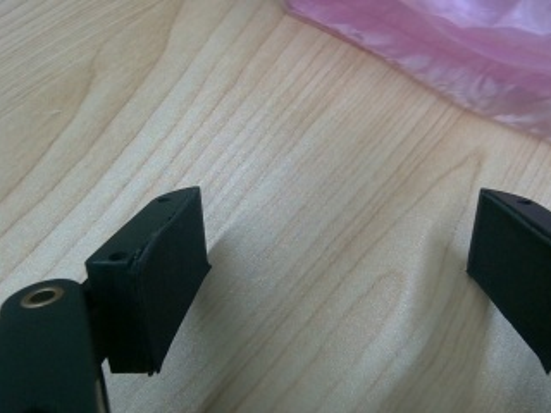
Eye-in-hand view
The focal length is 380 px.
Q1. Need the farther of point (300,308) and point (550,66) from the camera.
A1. Out of point (300,308) and point (550,66), the one further from the camera is point (550,66).

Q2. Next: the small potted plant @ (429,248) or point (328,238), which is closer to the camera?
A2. I can't spot any small potted plant.

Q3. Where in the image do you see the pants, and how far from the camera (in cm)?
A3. I can't tell, because I don't see any pants.

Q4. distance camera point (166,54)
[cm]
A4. Measured from the camera, point (166,54) is 14.4 centimetres away.

